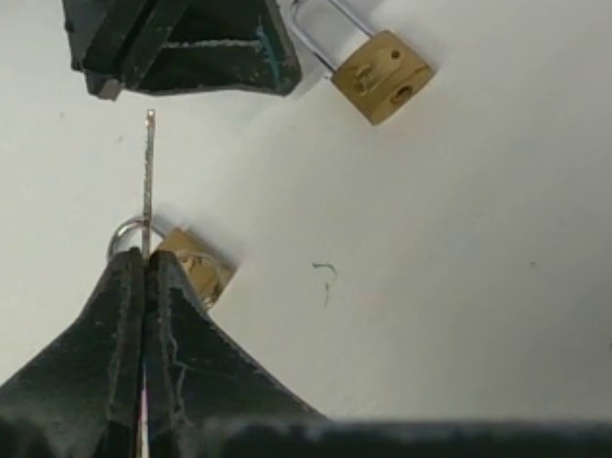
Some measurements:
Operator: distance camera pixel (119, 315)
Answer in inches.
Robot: 4.2 in
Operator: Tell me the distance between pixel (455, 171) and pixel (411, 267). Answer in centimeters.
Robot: 3.8 cm
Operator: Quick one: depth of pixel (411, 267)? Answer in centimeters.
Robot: 30.6 cm
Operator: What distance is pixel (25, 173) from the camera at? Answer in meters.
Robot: 0.398 m
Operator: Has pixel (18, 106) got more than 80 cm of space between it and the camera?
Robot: nope
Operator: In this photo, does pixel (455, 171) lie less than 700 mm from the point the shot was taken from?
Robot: yep
